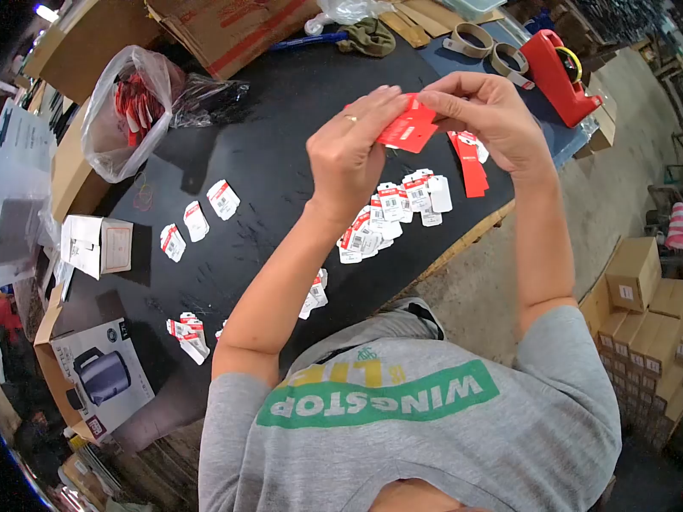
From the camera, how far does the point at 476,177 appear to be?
364 millimetres

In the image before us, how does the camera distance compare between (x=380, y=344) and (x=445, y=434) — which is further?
(x=380, y=344)

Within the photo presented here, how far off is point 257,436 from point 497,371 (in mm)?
225

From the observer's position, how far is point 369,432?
0.181 meters

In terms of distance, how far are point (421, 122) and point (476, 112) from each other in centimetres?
4.7

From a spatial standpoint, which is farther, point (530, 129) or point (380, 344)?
point (380, 344)

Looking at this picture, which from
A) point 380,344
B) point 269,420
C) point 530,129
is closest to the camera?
point 530,129

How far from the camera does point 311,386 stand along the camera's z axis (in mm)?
235

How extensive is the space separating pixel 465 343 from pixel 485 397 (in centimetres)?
115.9

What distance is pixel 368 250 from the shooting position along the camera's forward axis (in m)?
0.392

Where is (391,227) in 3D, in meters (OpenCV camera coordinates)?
(0.074, -0.043, 0.385)

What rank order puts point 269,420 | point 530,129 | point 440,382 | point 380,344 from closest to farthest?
point 530,129, point 269,420, point 440,382, point 380,344

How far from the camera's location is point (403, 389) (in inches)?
8.89

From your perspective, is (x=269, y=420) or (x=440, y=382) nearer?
(x=269, y=420)

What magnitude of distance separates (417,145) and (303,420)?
24.8 cm

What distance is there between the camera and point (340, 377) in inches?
9.76

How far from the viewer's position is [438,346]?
0.261 metres

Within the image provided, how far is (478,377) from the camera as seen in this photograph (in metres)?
0.204

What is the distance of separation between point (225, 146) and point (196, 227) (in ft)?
0.496

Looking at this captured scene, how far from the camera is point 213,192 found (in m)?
0.404

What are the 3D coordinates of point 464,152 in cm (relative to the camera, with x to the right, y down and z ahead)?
(19.6, -16.8, 36.6)

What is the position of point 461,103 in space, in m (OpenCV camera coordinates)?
(0.094, -0.123, 0.168)

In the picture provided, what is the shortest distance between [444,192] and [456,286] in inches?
35.82
